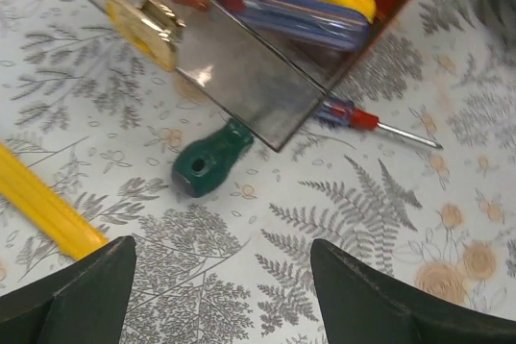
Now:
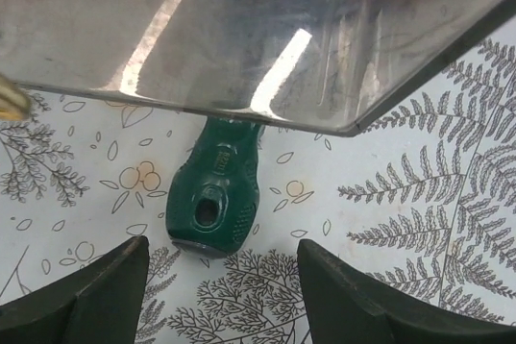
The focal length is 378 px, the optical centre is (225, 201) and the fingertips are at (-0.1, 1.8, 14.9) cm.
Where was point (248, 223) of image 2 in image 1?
[214, 185]
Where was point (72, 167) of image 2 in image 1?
[137, 110]
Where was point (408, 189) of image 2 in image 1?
[306, 225]
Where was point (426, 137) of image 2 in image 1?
[331, 205]
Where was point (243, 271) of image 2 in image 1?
[195, 216]
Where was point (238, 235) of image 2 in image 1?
[206, 188]
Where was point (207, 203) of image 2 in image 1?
[200, 161]
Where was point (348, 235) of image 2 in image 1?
[261, 230]
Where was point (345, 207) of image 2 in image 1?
[268, 215]
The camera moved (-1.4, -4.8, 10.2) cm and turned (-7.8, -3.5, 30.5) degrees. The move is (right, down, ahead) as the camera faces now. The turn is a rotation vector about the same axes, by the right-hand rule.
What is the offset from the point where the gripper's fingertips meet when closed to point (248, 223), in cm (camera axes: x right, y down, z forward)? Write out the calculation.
Match in image 1: (214, 185)
Lens distortion: small
Without the rotation = (214, 185) rotated by (7.8, 3.5, -30.5) degrees = (216, 137)
Shift in y = 137 - 223 = -86 px
Pixels from centre = 137 - 201 = -64 px
Depth = (focal length * move down - pixels from centre * move ahead) / shift = (378 * (-4.8) - (-64) * 10.2) / (-86) = (-1814.4 - (-652.8)) / (-86) = -1161.6 / (-86) = 13.5 cm
Right of the camera = (x - centre x) * depth / focal length = (248 - 225) * 13.5 / 378 = 0.8 cm
Down from the camera = (y - centre y) * depth / focal length = (223 - 201) * 13.5 / 378 = 0.8 cm
Offset = (right, down, depth) - fingertips = (0.8, 0.8, 13.5) - (-0.1, 1.8, 14.9) = (0.9, -1.0, -1.4) cm
Between the fingers? maybe
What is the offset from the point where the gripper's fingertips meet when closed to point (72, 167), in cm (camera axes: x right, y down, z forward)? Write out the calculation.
Match in image 1: (137, 110)
Lens distortion: small
Without the rotation = (137, 110) rotated by (7.8, 3.5, -30.5) degrees = (110, 111)
Shift in y = 111 - 167 = -56 px
Pixels from centre = 111 - 201 = -90 px
Depth = (focal length * move down - pixels from centre * move ahead) / shift = (378 * (-4.8) - (-90) * 10.2) / (-56) = (-1814.4 - (-918)) / (-56) = -896.4 / (-56) = 16.0 cm
Right of the camera = (x - centre x) * depth / focal length = (72 - 225) * 16.0 / 378 = -6.5 cm
Down from the camera = (y - centre y) * depth / focal length = (167 - 201) * 16.0 / 378 = -1.4 cm
Offset = (right, down, depth) - fingertips = (-6.5, -1.4, 16.0) - (-0.1, 1.8, 14.9) = (-6.4, -3.2, 1.1) cm
Between the fingers? no
